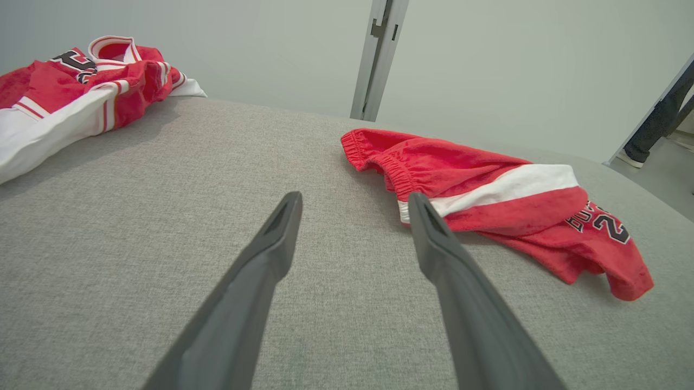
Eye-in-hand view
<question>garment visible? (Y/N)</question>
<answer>Y</answer>
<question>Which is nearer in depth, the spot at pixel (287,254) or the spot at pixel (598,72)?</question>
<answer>The spot at pixel (287,254)</answer>
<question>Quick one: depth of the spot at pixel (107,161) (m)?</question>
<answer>Approx. 0.240 m</answer>
